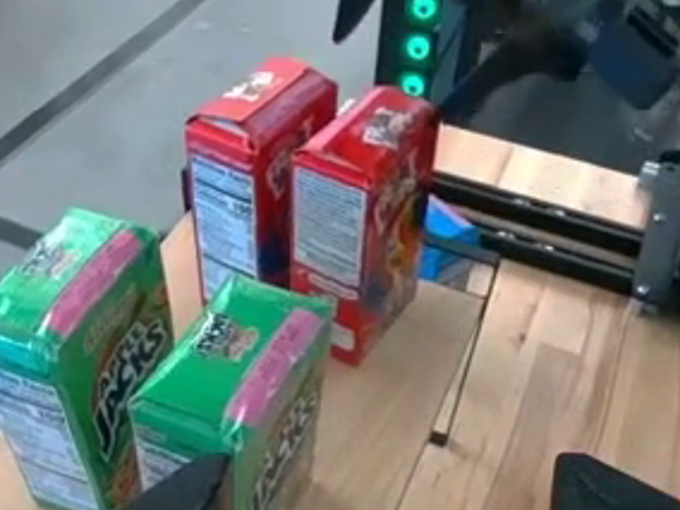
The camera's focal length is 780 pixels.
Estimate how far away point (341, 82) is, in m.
2.564
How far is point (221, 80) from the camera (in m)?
2.552
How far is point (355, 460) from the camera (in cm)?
38.1
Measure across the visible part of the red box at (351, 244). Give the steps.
Real span ~ 13.4 cm
Opposite edges: (335, 355), (374, 90)
Span in pixels = sqrt((374 - 335)**2 + (355 - 90)**2) = 268 px
